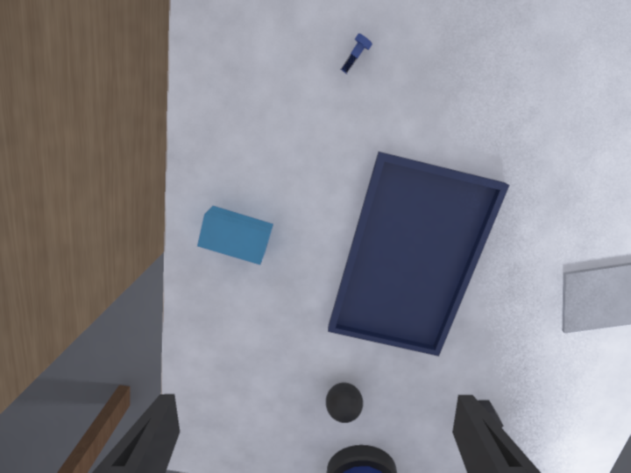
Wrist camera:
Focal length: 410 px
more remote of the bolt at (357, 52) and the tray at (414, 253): tray
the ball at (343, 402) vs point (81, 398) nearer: ball at (343, 402)
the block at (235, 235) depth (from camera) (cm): 38.5
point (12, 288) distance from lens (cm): 57.5
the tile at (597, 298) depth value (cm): 42.1
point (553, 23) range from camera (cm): 34.1
